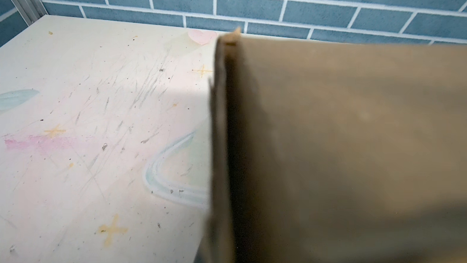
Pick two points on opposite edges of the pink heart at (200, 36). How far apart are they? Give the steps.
True size ≈ 4.5 cm
Endpoints: (189, 36), (213, 38)
Apparent size = √((213 - 189)² + (38 - 36)²) = 24 px
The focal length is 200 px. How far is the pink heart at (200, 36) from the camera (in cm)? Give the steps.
Distance = focal length · true size / apparent size = 200 · 4.5 / 24 = 37.5 cm
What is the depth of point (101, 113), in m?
0.249
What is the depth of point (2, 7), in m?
0.378
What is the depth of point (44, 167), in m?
0.205
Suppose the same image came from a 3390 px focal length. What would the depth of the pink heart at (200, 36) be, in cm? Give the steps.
Distance = focal length · true size / apparent size = 3390 · 4.5 / 24 = 635.6 cm
